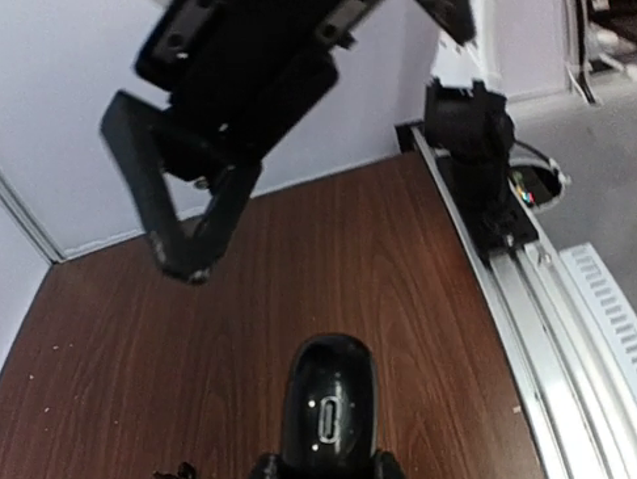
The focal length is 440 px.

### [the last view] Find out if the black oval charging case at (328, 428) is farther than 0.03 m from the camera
Yes.

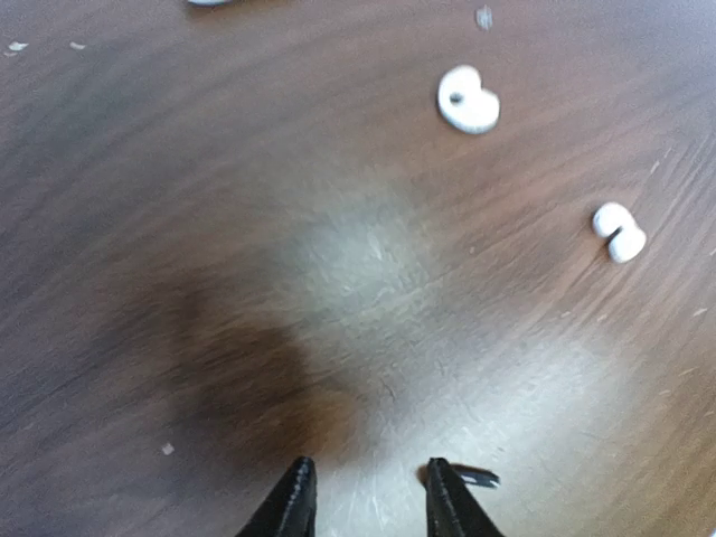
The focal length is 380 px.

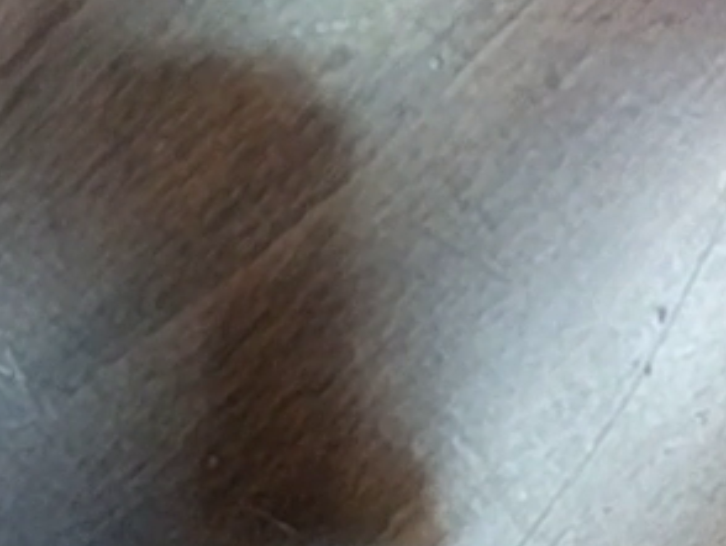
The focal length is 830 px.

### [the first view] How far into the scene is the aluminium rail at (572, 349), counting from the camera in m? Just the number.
0.326

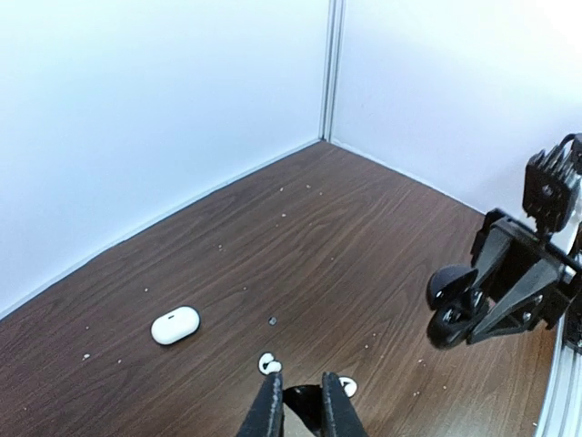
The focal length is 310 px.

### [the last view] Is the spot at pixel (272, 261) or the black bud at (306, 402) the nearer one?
black bud at (306, 402)

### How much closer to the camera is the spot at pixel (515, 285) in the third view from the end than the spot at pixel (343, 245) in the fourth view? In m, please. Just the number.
0.371

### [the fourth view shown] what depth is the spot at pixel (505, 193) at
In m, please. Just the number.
0.602

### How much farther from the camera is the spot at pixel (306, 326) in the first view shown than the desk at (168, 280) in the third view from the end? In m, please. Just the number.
0.322

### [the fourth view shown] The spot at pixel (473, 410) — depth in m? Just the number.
0.296

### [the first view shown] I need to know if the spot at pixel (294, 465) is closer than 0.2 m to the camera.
Yes.

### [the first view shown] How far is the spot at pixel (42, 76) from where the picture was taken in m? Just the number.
0.573

